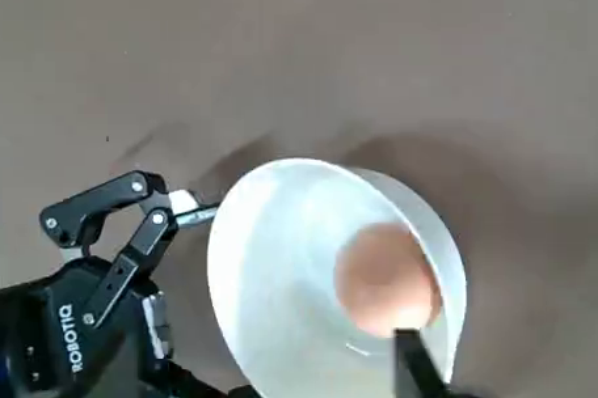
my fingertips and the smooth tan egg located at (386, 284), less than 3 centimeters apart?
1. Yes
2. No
2
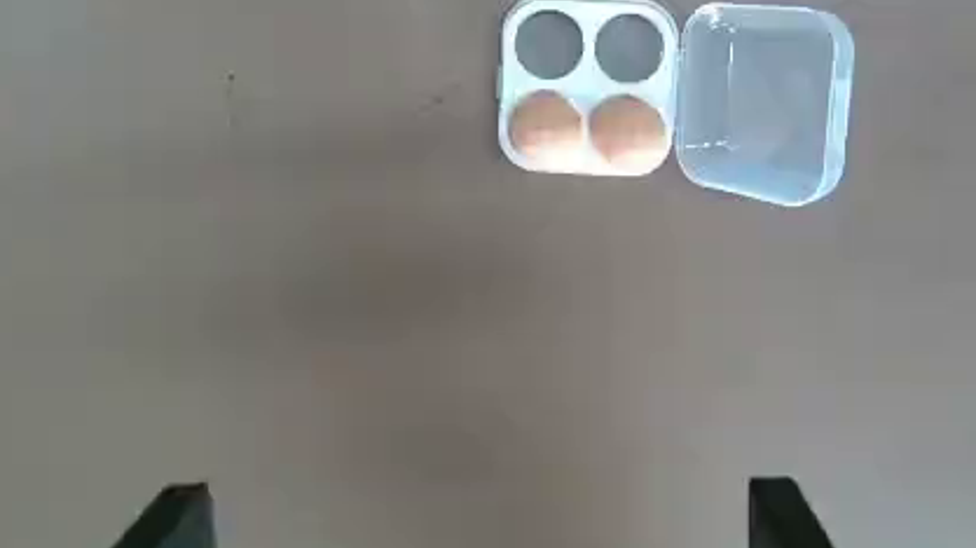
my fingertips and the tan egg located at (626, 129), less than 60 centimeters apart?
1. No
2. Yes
2
